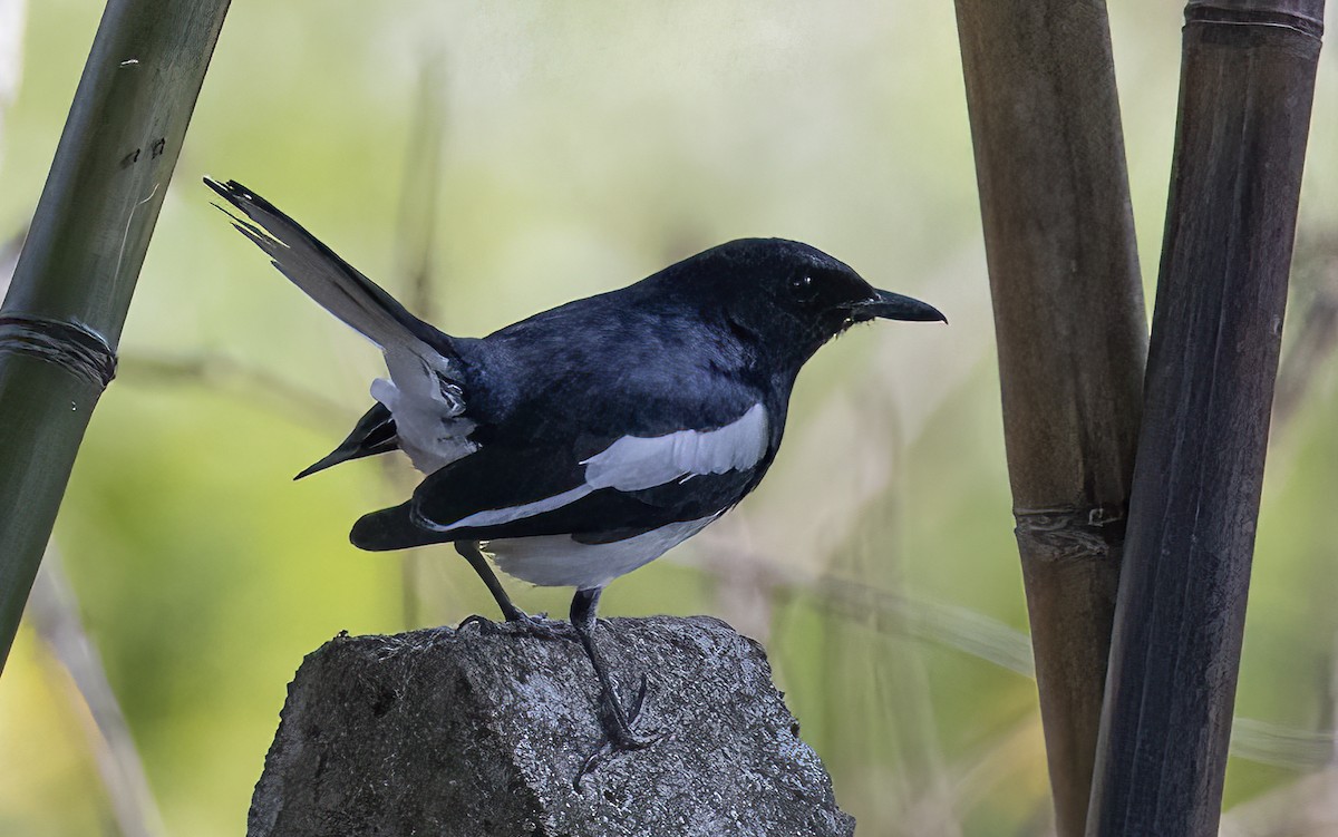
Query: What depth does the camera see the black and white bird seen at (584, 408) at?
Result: Approximately 0.404 m.
